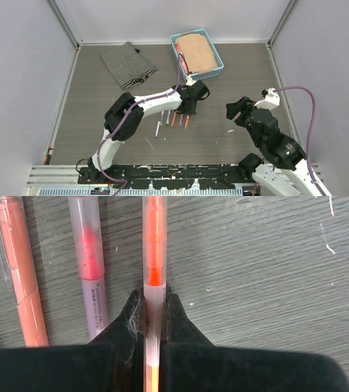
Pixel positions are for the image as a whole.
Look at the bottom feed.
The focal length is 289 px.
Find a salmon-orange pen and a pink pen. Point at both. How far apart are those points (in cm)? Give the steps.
Salmon-orange pen: at (20, 277), depth ≈ 13.2 cm
Pink pen: at (87, 259), depth ≈ 13.0 cm
Offset across the image ≈ 3.3 cm
Depth offset = 13.2 - 13.0 = 0.2 cm
Straight-line distance = sqrt(offset across the image^2 + depth offset^2) = sqrt(3.3^2 + 0.2^2) = 3.3 cm
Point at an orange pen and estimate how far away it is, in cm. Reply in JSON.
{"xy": [154, 227], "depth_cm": 11.7}
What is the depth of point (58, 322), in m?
0.156
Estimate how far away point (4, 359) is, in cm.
3.4
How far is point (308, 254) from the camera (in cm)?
14.8
